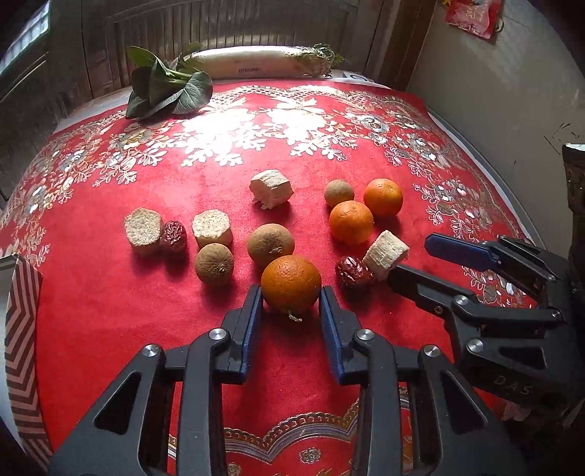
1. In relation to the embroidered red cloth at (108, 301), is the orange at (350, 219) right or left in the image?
right
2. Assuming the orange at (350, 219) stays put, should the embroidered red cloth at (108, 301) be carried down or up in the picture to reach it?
up
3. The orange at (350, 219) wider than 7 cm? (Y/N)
N
